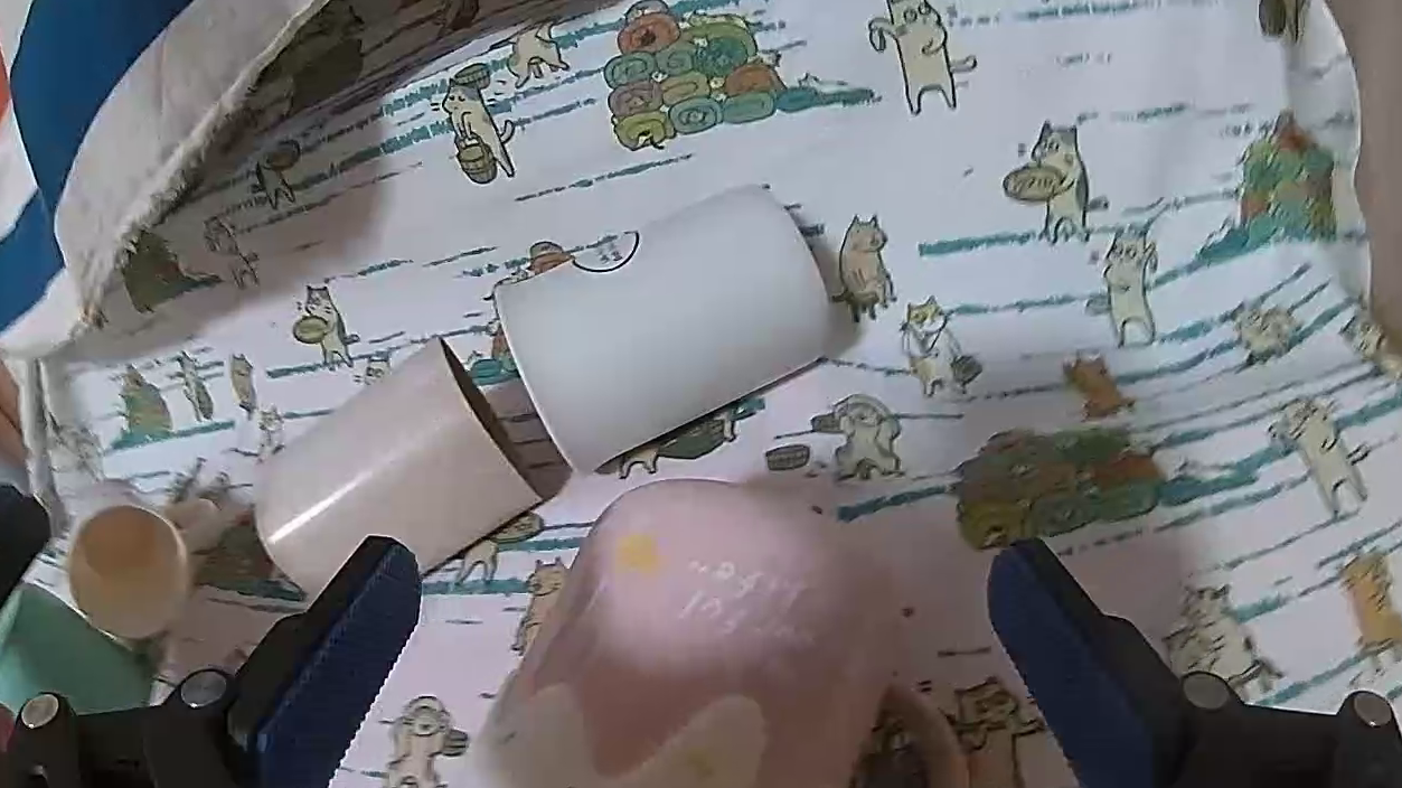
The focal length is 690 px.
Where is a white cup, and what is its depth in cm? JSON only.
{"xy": [714, 308], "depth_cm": 23.7}
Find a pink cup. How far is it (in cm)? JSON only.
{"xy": [670, 747], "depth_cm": 10.6}
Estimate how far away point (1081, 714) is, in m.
0.072
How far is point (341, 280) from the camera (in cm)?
34.8
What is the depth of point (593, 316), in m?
0.232
